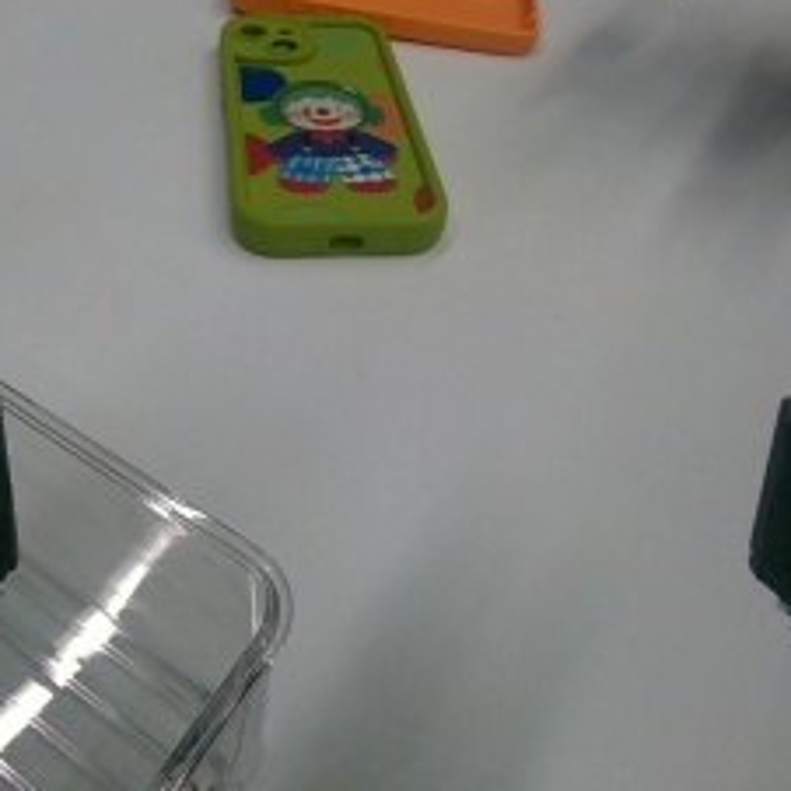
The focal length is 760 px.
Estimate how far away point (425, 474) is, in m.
0.209
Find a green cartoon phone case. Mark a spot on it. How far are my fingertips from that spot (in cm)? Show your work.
Where the fingertips would meet: at (379, 421), depth ≈ 11.4 cm
Green cartoon phone case: at (337, 190), depth ≈ 26.7 cm
Forward = object depth − fingertip depth = 26.7 − 11.4 = 15.3 cm
Right of the fingertips ≈ -0.2 cm
Down from the fingertips ≈ -7.1 cm
Distance = √(forward² + right² + down²) = √(15.3² + (-0.2)² + (-7.1)²) = 16.9 cm
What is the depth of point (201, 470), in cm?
20.4
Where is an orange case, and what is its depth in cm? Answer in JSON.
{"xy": [442, 1], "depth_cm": 39.3}
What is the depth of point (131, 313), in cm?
23.8
